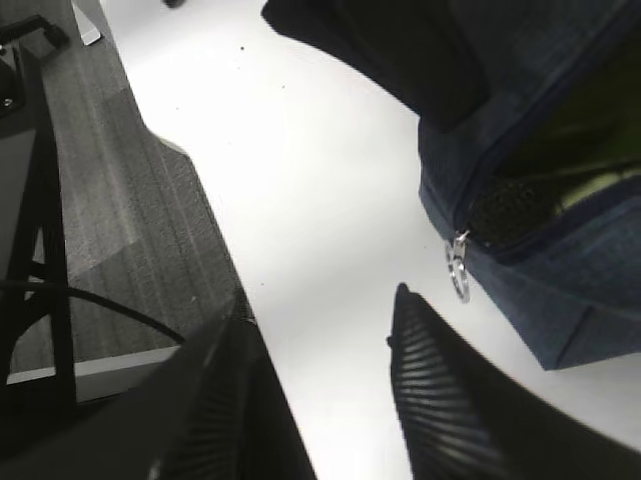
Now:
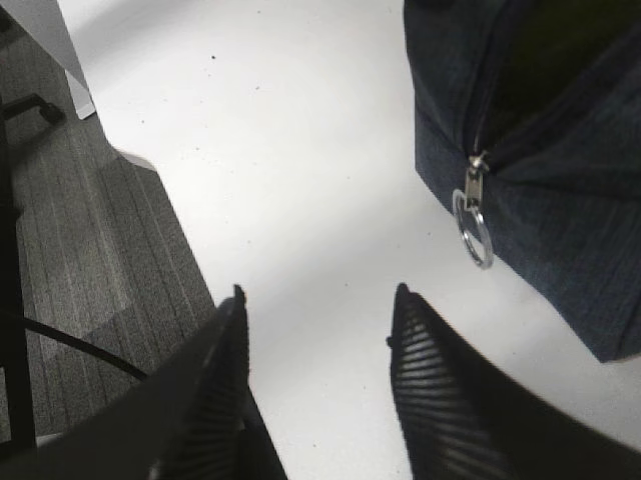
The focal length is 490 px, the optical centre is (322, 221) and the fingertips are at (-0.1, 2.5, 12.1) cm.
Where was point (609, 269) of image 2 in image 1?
[552, 315]
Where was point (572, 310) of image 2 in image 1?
[526, 334]
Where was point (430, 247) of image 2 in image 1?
[424, 260]
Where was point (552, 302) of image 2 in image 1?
[512, 326]
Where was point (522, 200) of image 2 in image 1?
[492, 264]
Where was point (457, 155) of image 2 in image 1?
[448, 224]
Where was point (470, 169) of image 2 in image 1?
[456, 239]
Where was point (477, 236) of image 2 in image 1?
[459, 276]
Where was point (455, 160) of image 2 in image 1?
[447, 226]
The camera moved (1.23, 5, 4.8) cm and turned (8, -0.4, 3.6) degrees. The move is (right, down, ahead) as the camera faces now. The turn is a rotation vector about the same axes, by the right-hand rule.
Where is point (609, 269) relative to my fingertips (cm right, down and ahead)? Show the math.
Match in image 1: (552, 315)
Lens distortion: small
Corrected for the turn = (552, 315) rotated by (-8, 0.4, -3.6) degrees = (572, 373)
Disparity in y = 373 - 269 = 104 px
Pixels from centre = 373 - 221 = 152 px
Depth = (focal length * move down - pixels from centre * move ahead) / disparity = (490 * 5 - 152 * 4.8) / 104 = (2450 - 729.6) / 104 = 1720.4 / 104 = 16.5 cm
Right of the camera: about 9.5 cm
Down from the camera: about 1.6 cm
Offset = (right, down, depth) - fingertips = (9.5, 1.6, 16.5) - (-0.1, 2.5, 12.1) = (9.6, -0.9, 4.4) cm
If I closed now, would that point be between the fingertips? no
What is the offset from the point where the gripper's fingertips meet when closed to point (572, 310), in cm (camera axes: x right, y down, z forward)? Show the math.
Match in image 1: (526, 334)
Lens distortion: small
Corrected for the turn = (526, 334) rotated by (-8, 0.4, -3.6) degrees = (548, 395)
Disparity in y = 395 - 310 = 85 px
Pixels from centre = 395 - 221 = 174 px
Depth = (focal length * move down - pixels from centre * move ahead) / disparity = (490 * 5 - 174 * 4.8) / 85 = (2450 - 835.2) / 85 = 1614.8 / 85 = 19.0 cm
Right of the camera: about 9.5 cm
Down from the camera: about 3.4 cm
Offset = (right, down, depth) - fingertips = (9.5, 3.4, 19.0) - (-0.1, 2.5, 12.1) = (9.6, 0.9, 6.9) cm
If I closed now, would that point be between the fingertips? no
